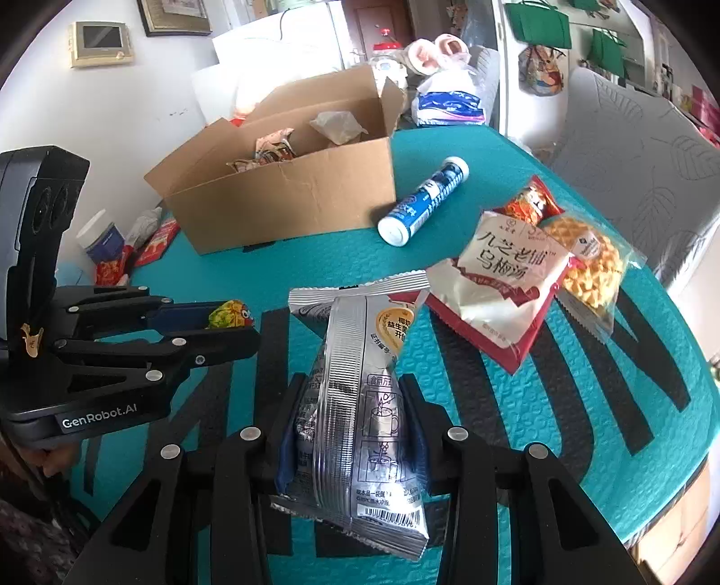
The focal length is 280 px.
please estimate depth for the spot at (367, 360)
(in centimeters) A rough figure will do. Answer in a sentence. The scene depth at the spot at (367, 360) is 10 cm.
Say whether the spot at (587, 245) is located less than 30 cm from the camera that shot this. Yes.
Is the spot at (383, 365) nearer the camera than the spot at (433, 137), or is it the reverse? Answer in a sentence. Of the spot at (383, 365) and the spot at (433, 137), the camera is closer to the spot at (383, 365).
camera to the spot at (207, 293) distance pls
(in centimeters) A rough figure will do. Answer in a sentence. Along the camera's viewing axis, the spot at (207, 293) is 24 cm out.
Can you tell if the spot at (489, 305) is closer to the camera than the spot at (277, 219)? Yes.
